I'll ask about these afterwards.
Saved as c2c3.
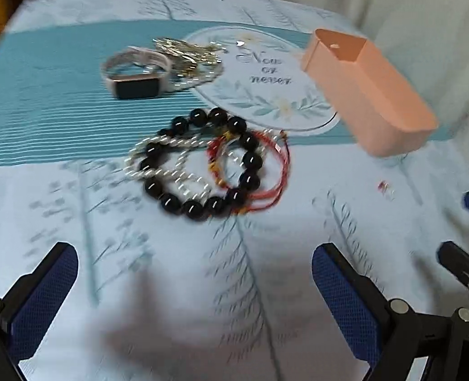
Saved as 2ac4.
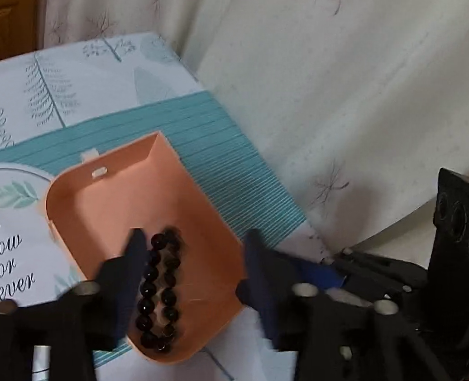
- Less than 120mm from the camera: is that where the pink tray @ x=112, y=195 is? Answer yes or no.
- No.
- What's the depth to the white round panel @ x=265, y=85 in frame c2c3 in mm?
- Around 285mm.
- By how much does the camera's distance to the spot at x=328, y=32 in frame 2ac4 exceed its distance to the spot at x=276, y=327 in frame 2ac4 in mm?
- Around 167mm.
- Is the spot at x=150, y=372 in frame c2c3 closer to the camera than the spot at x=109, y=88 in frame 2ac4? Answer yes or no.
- Yes.
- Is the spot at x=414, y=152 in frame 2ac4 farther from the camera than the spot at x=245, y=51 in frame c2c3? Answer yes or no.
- No.
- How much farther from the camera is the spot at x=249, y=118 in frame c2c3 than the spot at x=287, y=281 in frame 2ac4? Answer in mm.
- 161mm.
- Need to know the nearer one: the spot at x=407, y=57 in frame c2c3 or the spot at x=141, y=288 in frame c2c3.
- The spot at x=141, y=288 in frame c2c3.
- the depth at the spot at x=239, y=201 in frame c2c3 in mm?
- Around 190mm.
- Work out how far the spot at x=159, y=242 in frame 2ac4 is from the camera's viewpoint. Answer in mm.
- Around 246mm.
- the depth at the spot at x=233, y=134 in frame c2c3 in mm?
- Around 224mm.
